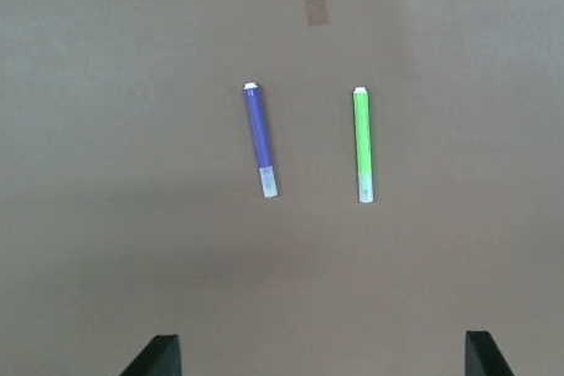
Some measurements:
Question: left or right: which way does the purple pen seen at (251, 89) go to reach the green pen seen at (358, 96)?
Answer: right

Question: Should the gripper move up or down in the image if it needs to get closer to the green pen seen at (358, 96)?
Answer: up

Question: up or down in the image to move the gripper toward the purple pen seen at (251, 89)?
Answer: up

